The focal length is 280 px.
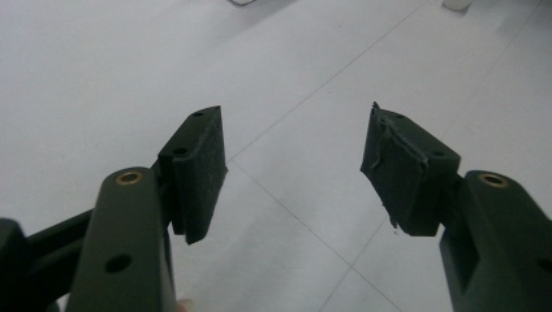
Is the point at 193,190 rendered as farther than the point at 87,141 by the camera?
No

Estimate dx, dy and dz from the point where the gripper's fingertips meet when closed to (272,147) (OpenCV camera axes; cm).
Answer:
(-0.7, -0.1, 7.8)

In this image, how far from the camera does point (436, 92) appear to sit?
229 millimetres

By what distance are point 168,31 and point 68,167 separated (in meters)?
0.136

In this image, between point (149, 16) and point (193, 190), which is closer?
point (193, 190)

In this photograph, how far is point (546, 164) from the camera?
201 millimetres

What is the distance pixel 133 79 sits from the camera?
0.204 m

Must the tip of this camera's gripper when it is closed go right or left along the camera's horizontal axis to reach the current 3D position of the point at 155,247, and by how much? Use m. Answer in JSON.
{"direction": "left", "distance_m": 0.029}

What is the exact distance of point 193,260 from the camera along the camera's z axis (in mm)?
144

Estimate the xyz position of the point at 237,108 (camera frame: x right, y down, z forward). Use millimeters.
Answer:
(-27, -34, 200)

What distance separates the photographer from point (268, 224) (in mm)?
158

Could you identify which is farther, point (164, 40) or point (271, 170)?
point (164, 40)

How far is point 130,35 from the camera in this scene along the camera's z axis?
229mm

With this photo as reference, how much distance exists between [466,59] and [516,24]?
104 mm

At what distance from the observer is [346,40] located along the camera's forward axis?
0.253 m

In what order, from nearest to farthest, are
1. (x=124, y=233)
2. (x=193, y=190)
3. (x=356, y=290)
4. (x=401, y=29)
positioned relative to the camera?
1. (x=124, y=233)
2. (x=193, y=190)
3. (x=356, y=290)
4. (x=401, y=29)

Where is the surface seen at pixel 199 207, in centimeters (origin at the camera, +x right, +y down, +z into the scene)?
(-2.3, 1.5, 8.5)

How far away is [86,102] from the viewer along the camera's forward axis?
7.48 inches

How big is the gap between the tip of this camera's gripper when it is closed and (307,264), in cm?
7.6

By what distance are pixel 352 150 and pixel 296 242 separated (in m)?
0.075

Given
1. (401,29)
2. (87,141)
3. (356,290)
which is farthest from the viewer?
(401,29)

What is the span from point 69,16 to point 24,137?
0.409 ft

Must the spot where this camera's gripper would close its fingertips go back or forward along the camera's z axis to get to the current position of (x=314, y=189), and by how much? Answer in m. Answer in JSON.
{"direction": "forward", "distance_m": 0.065}

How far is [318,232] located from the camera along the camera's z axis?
15.9 cm

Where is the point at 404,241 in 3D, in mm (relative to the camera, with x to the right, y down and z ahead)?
(73, 49, 161)

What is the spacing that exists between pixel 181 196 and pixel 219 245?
0.253 feet

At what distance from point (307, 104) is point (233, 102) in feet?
0.177
